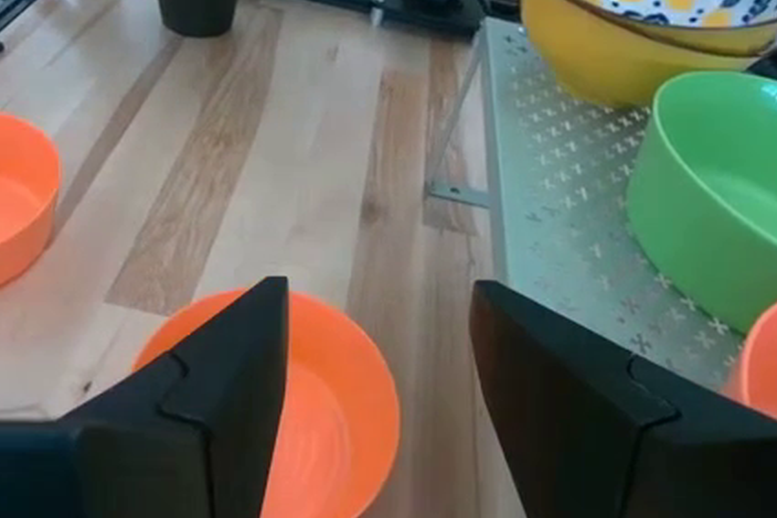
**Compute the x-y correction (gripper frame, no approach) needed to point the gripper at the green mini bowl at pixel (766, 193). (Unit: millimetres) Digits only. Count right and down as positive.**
(178, 29)

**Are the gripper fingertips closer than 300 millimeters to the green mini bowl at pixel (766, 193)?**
Yes

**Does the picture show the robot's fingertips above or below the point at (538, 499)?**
Above

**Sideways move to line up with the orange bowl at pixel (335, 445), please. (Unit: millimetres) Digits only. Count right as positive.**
-4

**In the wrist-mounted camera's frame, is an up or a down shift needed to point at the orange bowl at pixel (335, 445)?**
down

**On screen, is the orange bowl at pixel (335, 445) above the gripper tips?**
No

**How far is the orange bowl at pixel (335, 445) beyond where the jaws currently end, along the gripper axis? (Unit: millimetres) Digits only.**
133

